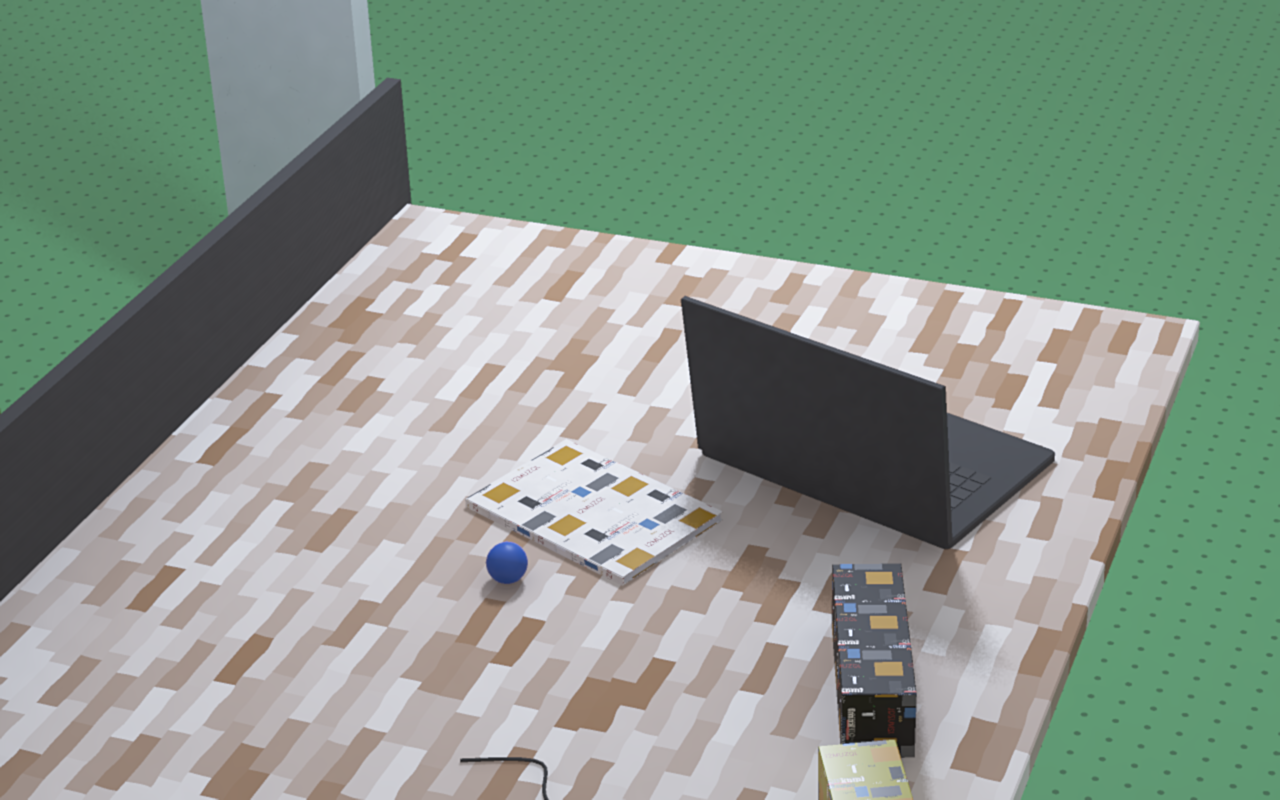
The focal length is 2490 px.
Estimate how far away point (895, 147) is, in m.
5.193
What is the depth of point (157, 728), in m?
2.345
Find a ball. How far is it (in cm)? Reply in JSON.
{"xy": [506, 562], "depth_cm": 250.4}
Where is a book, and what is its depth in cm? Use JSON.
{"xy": [594, 511], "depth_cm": 262.1}
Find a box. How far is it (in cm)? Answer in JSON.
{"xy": [873, 656], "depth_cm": 228.4}
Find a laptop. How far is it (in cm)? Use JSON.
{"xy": [847, 429], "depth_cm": 255.3}
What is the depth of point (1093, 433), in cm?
274.5
